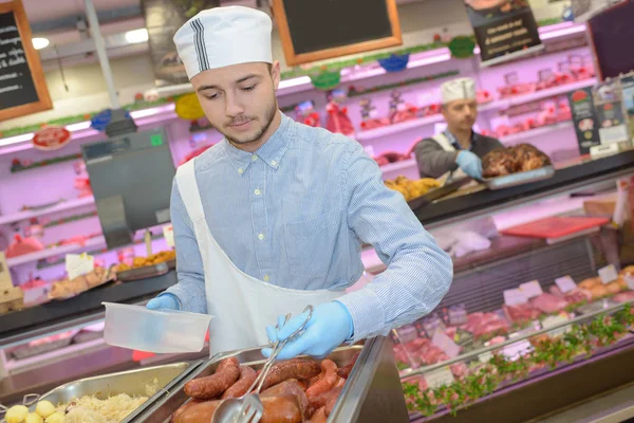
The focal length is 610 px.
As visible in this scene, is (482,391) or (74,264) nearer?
(482,391)

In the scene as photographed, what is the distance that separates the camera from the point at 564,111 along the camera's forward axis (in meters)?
8.12

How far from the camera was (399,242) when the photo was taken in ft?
5.82

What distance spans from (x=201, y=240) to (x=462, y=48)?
250 inches

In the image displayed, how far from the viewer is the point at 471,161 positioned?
3.56 m

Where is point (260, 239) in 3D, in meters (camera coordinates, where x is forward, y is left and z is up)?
(2.07, 0.19, -0.10)

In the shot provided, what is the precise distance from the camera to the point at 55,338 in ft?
15.9

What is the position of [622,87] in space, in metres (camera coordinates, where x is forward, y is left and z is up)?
(3.78, -1.90, 0.77)

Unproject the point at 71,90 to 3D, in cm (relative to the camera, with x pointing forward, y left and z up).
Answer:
(771, 311, 153)

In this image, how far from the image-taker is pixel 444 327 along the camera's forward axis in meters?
3.28

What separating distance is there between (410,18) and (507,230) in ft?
17.3

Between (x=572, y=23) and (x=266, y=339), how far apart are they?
7791 mm

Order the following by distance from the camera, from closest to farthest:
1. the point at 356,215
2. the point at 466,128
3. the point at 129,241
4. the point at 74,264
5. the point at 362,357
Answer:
1. the point at 362,357
2. the point at 356,215
3. the point at 74,264
4. the point at 129,241
5. the point at 466,128

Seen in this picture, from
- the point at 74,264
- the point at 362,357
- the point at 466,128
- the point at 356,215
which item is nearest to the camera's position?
the point at 362,357

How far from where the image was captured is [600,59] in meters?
5.10

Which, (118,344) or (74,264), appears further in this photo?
(74,264)

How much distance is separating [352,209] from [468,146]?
12.3 ft

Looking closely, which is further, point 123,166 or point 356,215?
point 123,166

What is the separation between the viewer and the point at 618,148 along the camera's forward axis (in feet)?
12.2

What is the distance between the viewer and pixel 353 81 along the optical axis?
8062 millimetres

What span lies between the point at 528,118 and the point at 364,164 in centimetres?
672

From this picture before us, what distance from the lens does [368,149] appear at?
775cm

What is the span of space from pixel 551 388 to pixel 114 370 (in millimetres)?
2198
